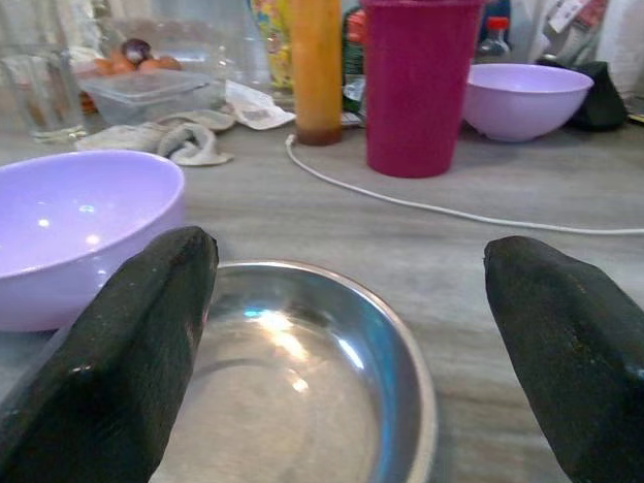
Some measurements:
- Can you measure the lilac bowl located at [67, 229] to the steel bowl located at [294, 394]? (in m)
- 0.189 m
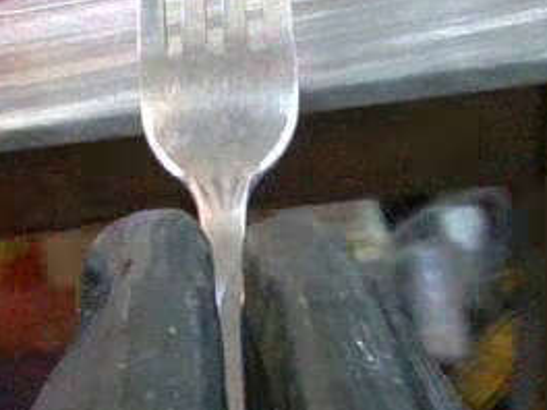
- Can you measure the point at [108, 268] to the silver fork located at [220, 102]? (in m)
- 0.043 m
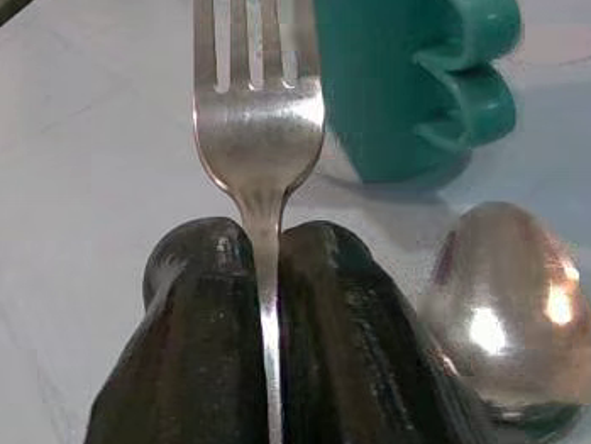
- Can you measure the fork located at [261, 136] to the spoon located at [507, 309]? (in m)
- 0.084 m
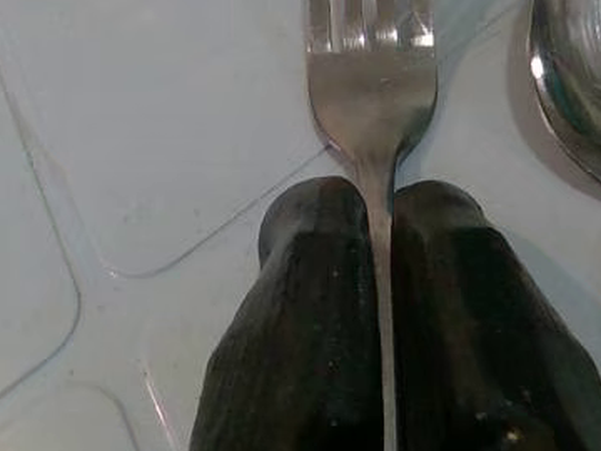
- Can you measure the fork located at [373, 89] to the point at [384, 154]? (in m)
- 0.016 m
